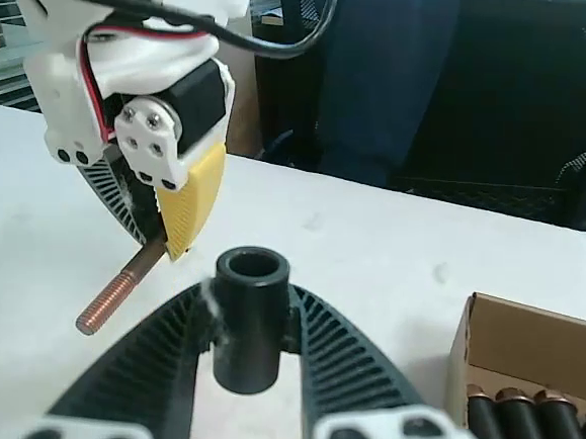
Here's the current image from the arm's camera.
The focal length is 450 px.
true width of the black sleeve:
2 centimetres
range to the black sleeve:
12 centimetres
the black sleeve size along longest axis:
4 centimetres
